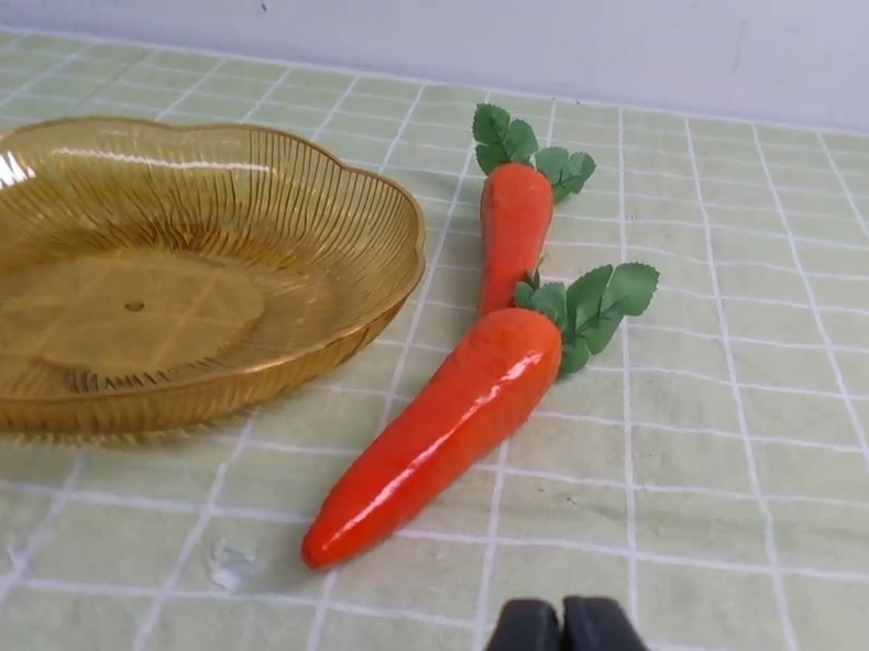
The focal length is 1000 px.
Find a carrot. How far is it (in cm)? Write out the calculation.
Pixel: (529, 344)
Endpoints: (436, 370), (502, 440)
Size in pixels = sqrt((502 - 436)**2 + (440 - 370)**2) = 96 px
Physical size ~ 3.6 cm
Distance = focal length * physical size / size in pixels = 1000 * 3.6 / 96 = 37.5 cm
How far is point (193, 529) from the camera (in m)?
0.34
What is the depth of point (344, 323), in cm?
42.7
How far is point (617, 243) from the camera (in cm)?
55.2
